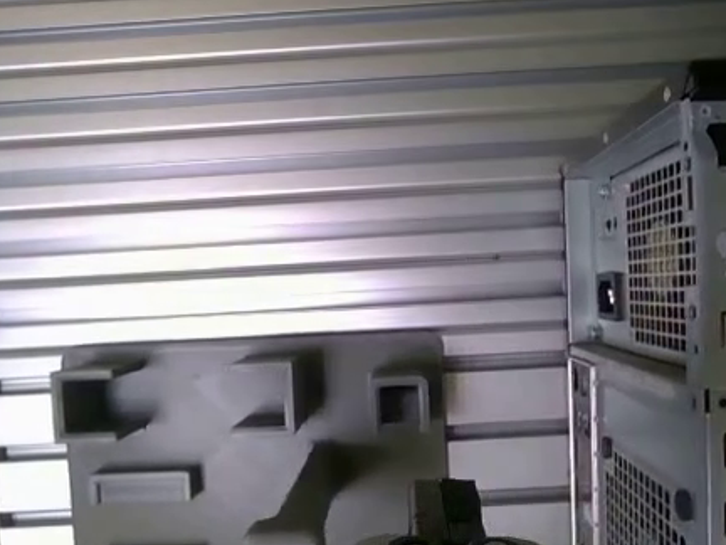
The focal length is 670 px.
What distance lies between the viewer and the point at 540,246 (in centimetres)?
37.0

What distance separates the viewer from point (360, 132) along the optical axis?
0.377m

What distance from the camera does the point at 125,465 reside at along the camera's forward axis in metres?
0.375

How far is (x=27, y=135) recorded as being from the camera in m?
0.391

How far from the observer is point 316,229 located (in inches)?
14.89

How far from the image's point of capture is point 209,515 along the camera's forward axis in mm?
371

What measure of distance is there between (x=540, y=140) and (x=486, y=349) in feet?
0.392

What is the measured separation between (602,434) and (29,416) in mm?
319

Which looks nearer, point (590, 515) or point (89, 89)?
point (590, 515)

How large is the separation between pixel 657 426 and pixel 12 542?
1.195ft

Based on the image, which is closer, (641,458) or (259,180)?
(641,458)

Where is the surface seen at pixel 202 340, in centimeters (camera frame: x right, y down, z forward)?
(-9.1, 3.9, 38.1)

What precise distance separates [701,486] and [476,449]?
0.176 metres

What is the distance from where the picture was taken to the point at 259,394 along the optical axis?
37.1cm

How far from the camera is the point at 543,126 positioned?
0.370m

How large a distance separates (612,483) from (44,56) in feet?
1.240

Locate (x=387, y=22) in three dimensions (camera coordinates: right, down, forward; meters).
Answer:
(0.014, -0.137, 0.376)

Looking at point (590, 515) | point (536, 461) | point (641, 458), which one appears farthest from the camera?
point (536, 461)

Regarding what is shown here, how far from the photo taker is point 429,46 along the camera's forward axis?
37.5cm

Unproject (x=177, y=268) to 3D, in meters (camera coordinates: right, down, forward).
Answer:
(-0.105, -0.002, 0.383)

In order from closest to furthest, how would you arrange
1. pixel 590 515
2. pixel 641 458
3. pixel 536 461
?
pixel 641 458 → pixel 590 515 → pixel 536 461

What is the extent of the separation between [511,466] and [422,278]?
0.390 ft
